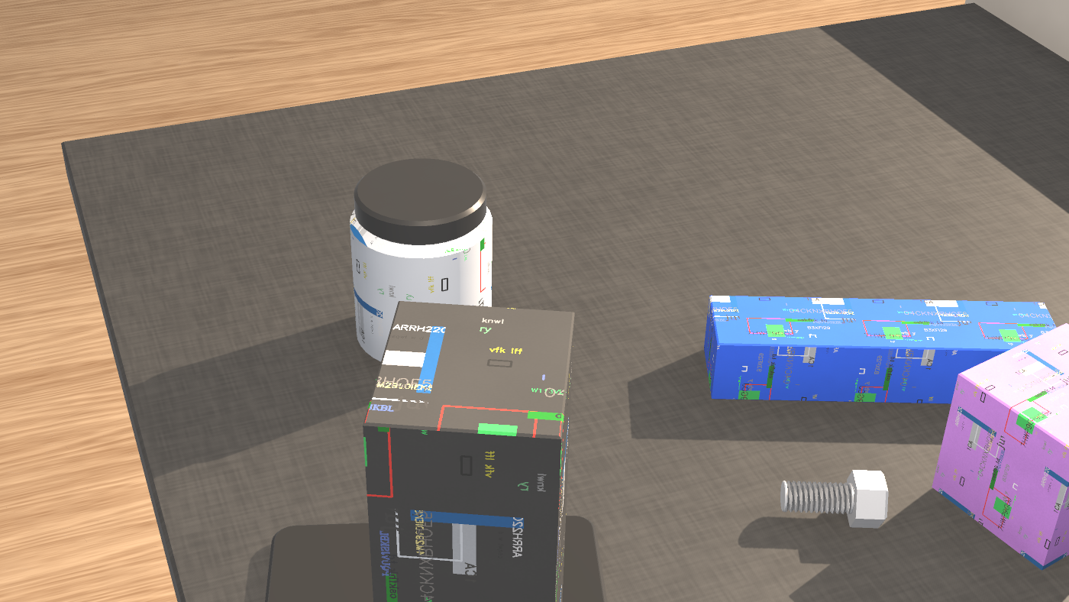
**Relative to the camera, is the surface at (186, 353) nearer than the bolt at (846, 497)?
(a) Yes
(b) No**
(b)

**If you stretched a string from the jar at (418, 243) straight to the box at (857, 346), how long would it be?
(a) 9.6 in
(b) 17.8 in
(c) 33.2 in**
(a)

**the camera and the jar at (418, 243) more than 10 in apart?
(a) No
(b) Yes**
(b)

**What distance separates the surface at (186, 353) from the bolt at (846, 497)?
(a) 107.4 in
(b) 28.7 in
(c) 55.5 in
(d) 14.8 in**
(d)

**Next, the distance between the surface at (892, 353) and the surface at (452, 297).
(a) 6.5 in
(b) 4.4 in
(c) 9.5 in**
(c)

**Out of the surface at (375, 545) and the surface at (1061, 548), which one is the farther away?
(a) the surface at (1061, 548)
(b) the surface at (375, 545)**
(a)

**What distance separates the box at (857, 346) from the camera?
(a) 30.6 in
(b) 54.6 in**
(a)

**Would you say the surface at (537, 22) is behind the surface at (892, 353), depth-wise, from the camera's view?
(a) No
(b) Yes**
(b)

